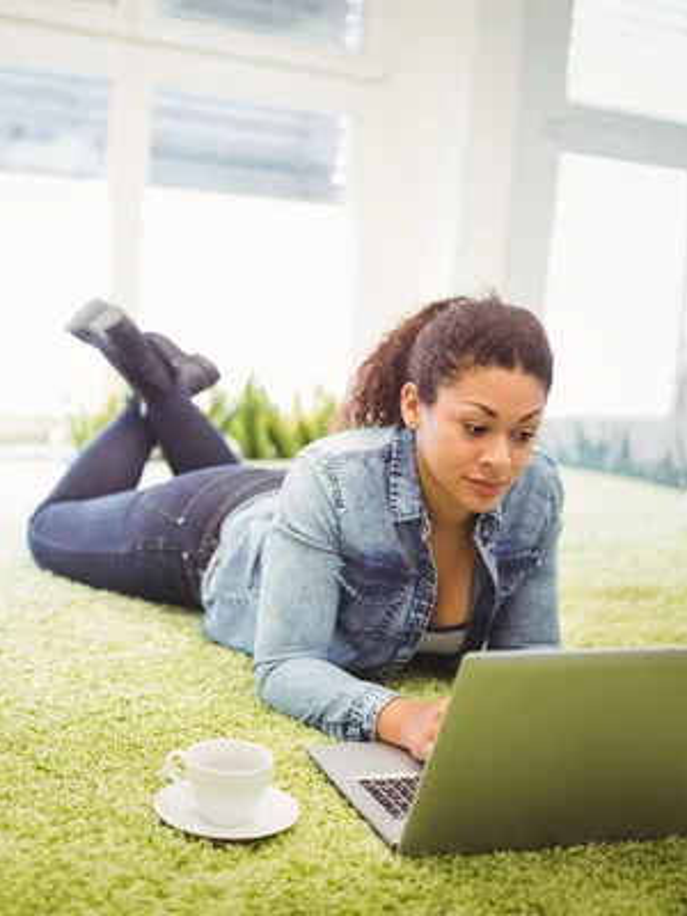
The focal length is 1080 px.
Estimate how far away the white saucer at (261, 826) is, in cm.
109.6
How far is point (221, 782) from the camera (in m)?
1.059
